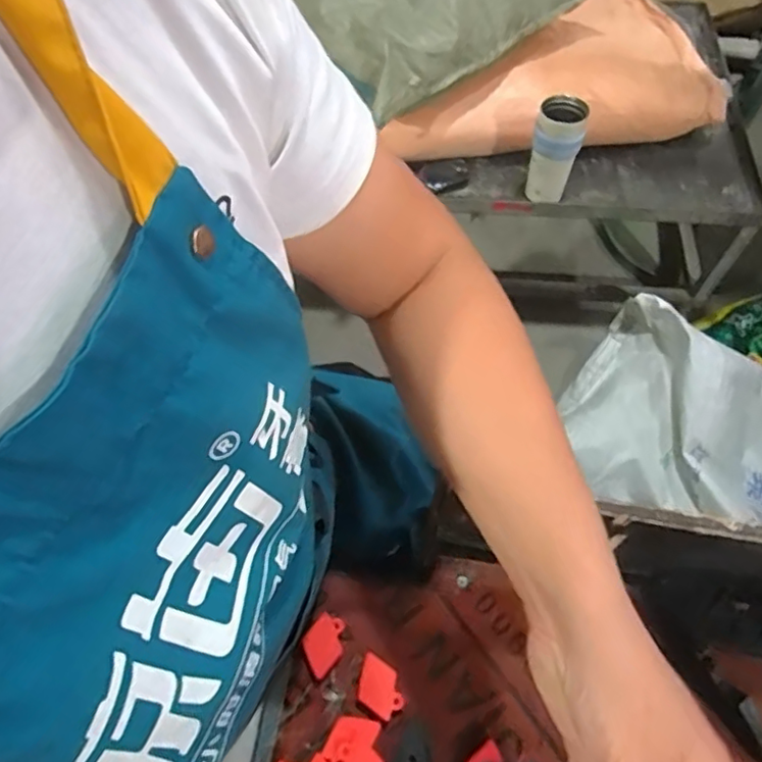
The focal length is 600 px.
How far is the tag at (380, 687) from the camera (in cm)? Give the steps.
Opposite edges: (381, 659), (381, 722)
Real size ≈ 4.7 cm
Apparent size = 722 - 659 = 63 px
Distance = focal length · real size / apparent size = 600 · 4.7 / 63 = 44.8 cm
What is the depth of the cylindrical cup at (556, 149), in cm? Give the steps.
Opposite edges: (566, 95), (547, 204)
Real size ≈ 20.6 cm
Apparent size = √((566 - 547)² + (204 - 95)²) = 111 px
Distance = focal length · real size / apparent size = 600 · 20.6 / 111 = 111.4 cm
